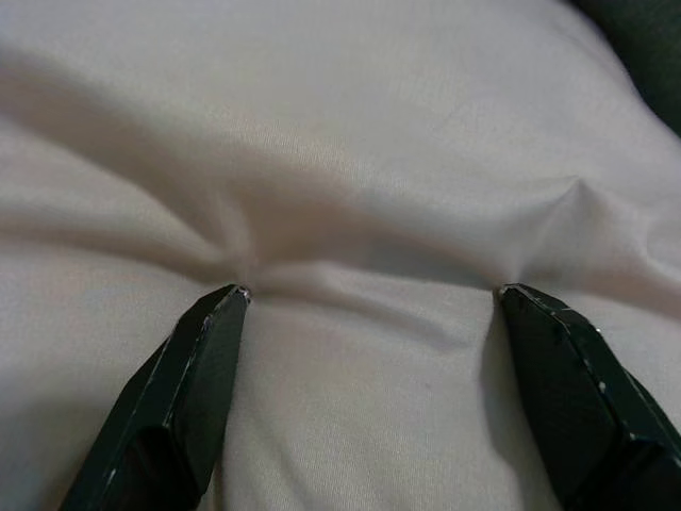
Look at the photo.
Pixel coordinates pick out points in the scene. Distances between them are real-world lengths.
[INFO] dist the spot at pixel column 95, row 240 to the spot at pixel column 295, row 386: 2.1 inches
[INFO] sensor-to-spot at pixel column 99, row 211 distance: 3.5 inches
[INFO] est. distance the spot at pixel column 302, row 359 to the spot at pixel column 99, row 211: 2.1 inches
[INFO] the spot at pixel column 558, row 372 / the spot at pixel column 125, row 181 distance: 3.8 inches
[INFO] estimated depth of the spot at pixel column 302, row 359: 3.8 inches
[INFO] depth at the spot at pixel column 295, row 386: 3.6 inches
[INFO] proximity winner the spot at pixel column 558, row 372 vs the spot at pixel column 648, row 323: the spot at pixel column 558, row 372
